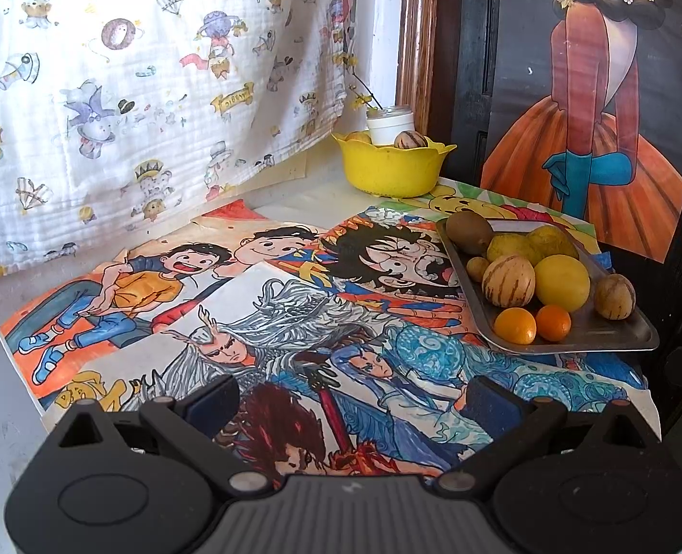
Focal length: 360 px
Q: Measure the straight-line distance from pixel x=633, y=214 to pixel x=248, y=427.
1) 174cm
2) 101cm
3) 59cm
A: 2)
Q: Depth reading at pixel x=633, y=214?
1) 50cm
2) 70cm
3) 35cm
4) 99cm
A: 2)
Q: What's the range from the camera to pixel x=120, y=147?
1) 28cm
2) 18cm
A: 1)
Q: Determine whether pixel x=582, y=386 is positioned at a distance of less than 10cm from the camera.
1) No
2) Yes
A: 1)
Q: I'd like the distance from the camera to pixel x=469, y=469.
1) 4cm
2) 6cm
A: 2)
